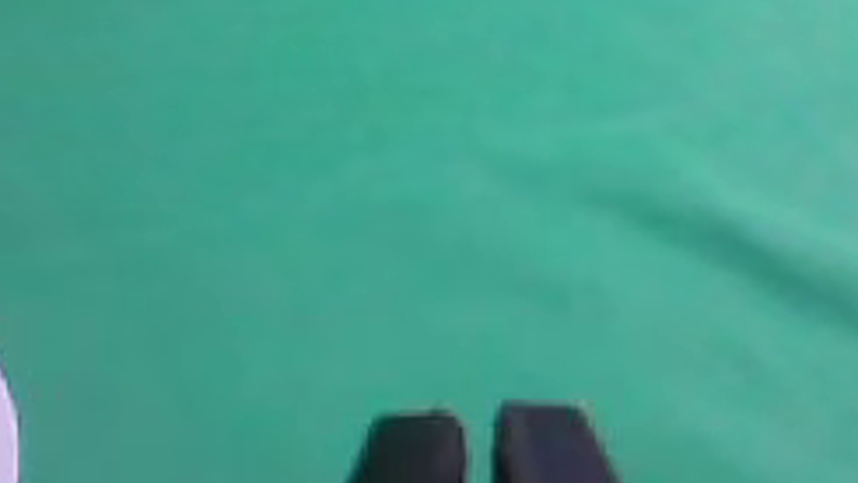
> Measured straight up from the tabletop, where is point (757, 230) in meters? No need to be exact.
Approx. 0.00 m.
